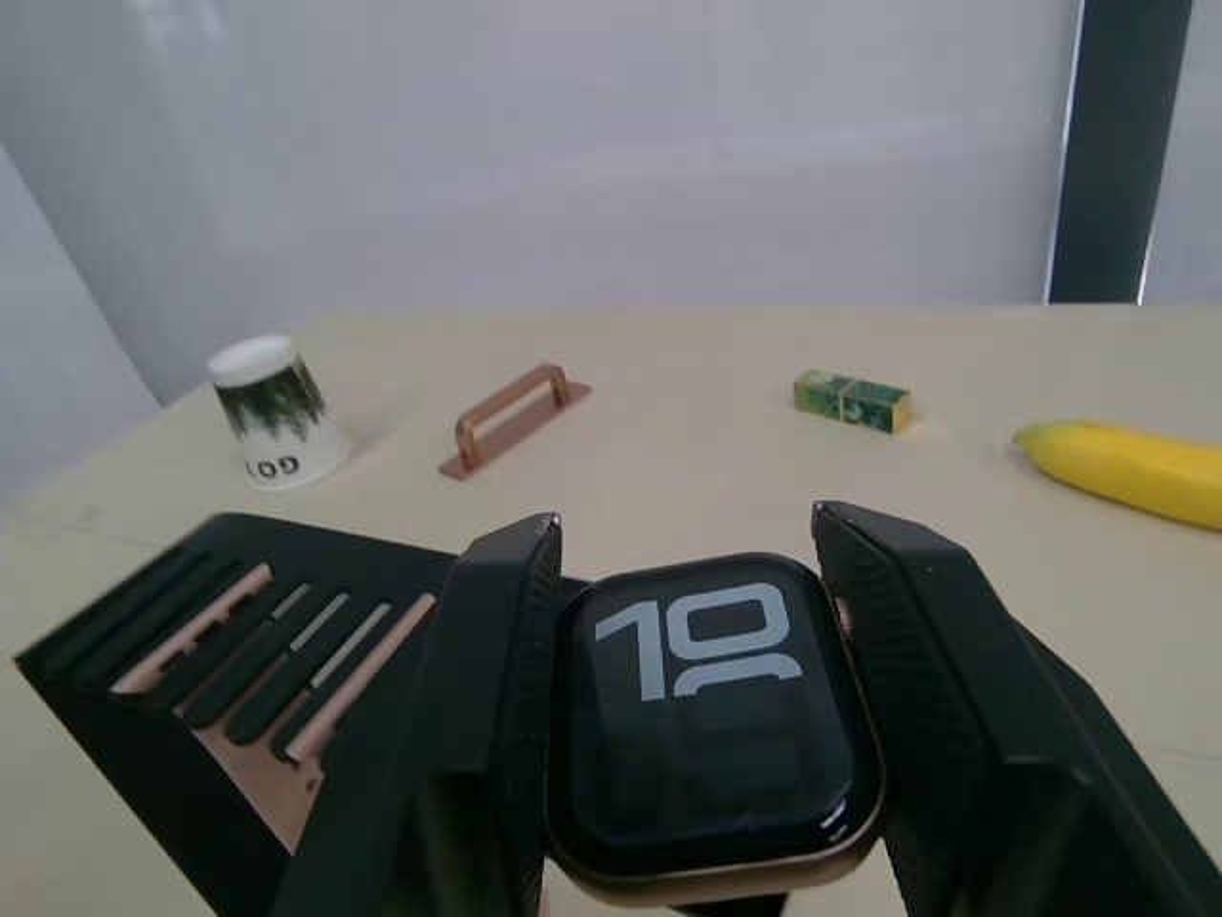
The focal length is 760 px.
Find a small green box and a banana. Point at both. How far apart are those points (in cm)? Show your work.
Small green box: at (852, 402), depth ≈ 45.4 cm
Banana: at (1121, 472), depth ≈ 34.7 cm
Offset across the image ≈ 10.0 cm
Depth offset = 45.4 - 34.7 = 10.7 cm
Straight-line distance = sqrt(offset across the image^2 + depth offset^2) = sqrt(10.0^2 + 10.7^2) = 14.6 cm
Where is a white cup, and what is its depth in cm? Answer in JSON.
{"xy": [272, 409], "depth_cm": 50.4}
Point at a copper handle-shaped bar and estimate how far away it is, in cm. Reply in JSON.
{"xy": [510, 421], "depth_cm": 53.8}
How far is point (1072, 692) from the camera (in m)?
0.064
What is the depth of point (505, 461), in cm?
50.5
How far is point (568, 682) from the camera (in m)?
0.084
